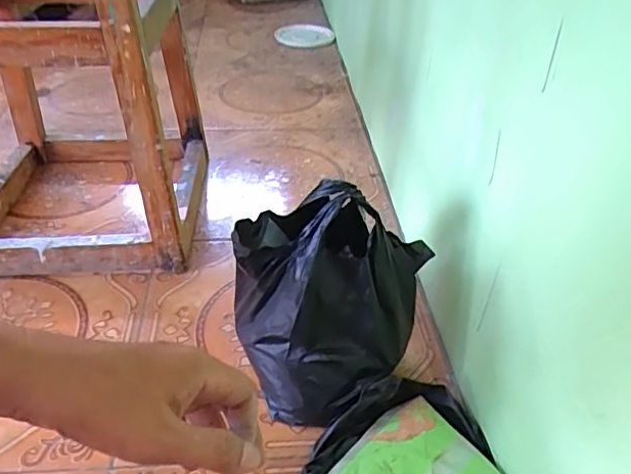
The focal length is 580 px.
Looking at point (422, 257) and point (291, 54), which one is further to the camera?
point (291, 54)

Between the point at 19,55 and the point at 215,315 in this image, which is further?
the point at 215,315

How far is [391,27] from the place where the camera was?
3.580 feet

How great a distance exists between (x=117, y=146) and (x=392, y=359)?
0.71 meters

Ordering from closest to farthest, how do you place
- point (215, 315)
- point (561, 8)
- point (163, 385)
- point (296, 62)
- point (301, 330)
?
point (163, 385)
point (561, 8)
point (301, 330)
point (215, 315)
point (296, 62)

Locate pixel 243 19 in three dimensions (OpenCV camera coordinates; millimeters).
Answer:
(-211, -640, 1712)

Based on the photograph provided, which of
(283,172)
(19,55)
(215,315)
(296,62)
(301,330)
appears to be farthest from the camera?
(296,62)

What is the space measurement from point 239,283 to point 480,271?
275 millimetres

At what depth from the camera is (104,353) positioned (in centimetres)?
28.7

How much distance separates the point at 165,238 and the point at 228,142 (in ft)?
1.42

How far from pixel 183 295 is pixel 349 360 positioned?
0.991ft

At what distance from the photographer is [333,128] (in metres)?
1.27

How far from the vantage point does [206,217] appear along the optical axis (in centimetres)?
103.2

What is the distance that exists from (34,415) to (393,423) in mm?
424

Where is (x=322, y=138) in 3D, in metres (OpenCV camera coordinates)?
(0.015, -0.212, 1.248)

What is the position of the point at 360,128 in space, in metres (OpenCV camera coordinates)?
(0.098, -0.238, 1.271)

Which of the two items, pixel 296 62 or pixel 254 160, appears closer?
pixel 254 160

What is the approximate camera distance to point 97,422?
0.903 ft

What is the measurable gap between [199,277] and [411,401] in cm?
37.3

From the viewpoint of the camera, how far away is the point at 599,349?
43.2 centimetres

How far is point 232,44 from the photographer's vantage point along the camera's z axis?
1.66 m

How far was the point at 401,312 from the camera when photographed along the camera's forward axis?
2.155 feet

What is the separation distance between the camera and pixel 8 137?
118.3 cm
